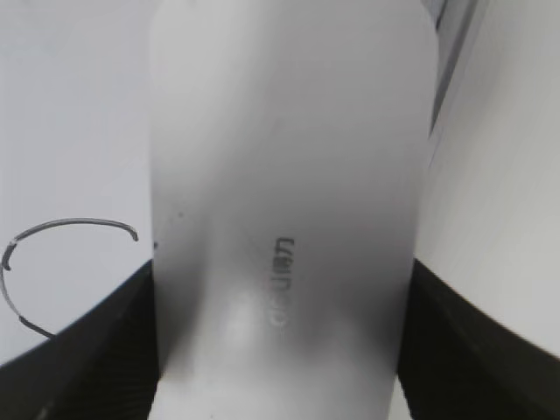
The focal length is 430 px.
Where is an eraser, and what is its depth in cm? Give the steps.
Location: (289, 175)
Edges: (152, 210), (417, 210)
Size in the image = 417 - 152 = 265 px
Physical size ~ 6.3 cm
Depth = focal length * physical size / size in the image = 430 * 6.3 / 265 = 10.2 cm
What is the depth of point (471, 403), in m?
0.072
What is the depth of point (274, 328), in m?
0.107
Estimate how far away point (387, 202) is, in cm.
10.1
